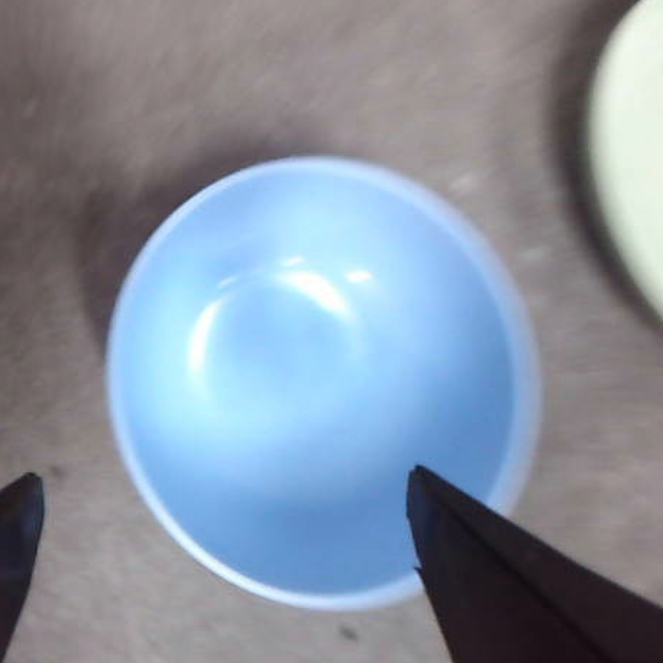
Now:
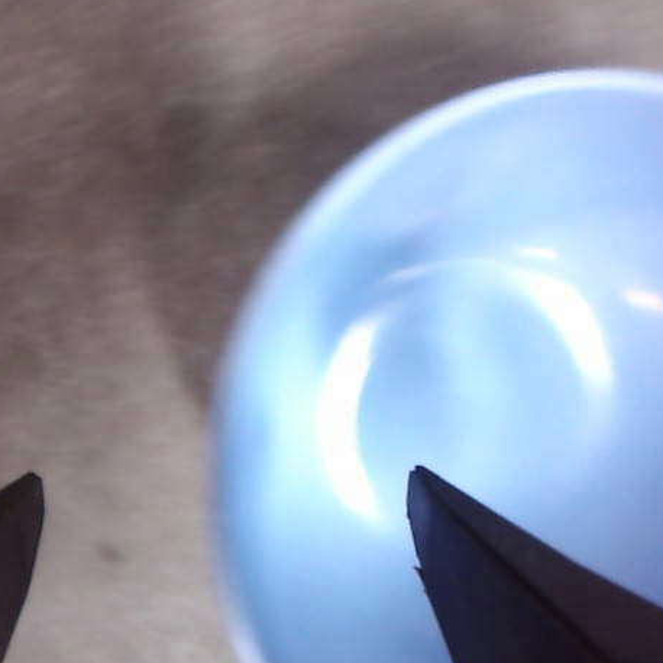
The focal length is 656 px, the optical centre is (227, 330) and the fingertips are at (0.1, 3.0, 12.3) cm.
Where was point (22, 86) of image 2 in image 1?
out of view
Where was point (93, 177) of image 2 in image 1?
[42, 232]
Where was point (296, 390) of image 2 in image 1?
[169, 351]
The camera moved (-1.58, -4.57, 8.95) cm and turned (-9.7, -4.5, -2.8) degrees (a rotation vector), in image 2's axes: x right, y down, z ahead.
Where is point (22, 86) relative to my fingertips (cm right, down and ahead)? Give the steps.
In image 1: out of view, so can't triangulate
Depth ≈ 14.8 cm
Right of the camera = (x - centre x) · depth / focal length = (22 - 227) · 14.8 / 656 = -4.6 cm
Down from the camera = (y - centre y) · depth / focal length = (86 - 330) · 14.8 / 656 = -5.5 cm
From the fingertips = (right, down, depth) - fingertips = (-4.6, -5.5, 14.8) - (0.1, 3.0, 12.3) = (-4.7, -8.5, 2.5) cm
Would closing now pinch that exact spot? no
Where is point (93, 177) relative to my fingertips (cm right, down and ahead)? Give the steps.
In image 1: (42, 232)
Lens distortion: small
With the camera's turn undone = (42, 232) rotated by (9.7, 4.5, 2.8) degrees = (98, 109)
Disparity in y = 109 - 177 = -68 px
Pixels from centre = 109 - 330 = -221 px
Depth = (focal length · move down - pixels from centre · move ahead) / disparity = (656 · (-4.57) - (-221) · 8.95) / (-68) = (-2997.92 - (-1977.95)) / (-68) = -1019.97 / (-68) = 15.0 cm
Right of the camera = (x - centre x) · depth / focal length = (93 - 227) · 15.0 / 656 = -3.1 cm
Down from the camera = (y - centre y) · depth / focal length = (177 - 330) · 15.0 / 656 = -3.5 cm
From the fingertips = (right, down, depth) - fingertips = (-3.1, -3.5, 15.0) - (0.1, 3.0, 12.3) = (-3.2, -6.5, 2.7) cm
Would closing now pinch that exact spot? no
